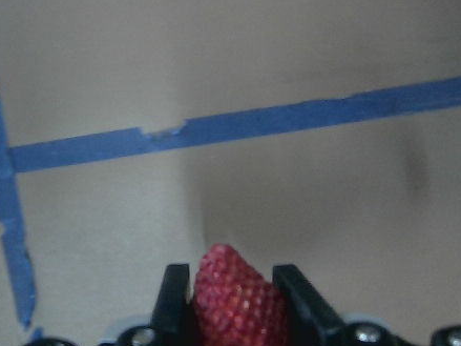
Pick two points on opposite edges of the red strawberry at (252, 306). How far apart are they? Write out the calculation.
Actual size ≈ 2.5 cm
Opposite edges: (193, 306), (285, 306)
Apparent size = 285 − 193 = 92 px
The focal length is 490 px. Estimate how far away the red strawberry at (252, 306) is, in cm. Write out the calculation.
Depth = focal length × actual size ÷ apparent size = 490 × 2.5 ÷ 92 = 13.3 cm
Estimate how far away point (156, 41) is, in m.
0.172
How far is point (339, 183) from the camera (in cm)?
17.3
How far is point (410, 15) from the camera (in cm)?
16.6
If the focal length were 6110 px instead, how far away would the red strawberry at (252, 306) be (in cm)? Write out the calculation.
Depth = focal length × actual size ÷ apparent size = 6110 × 2.5 ÷ 92 = 166.0 cm
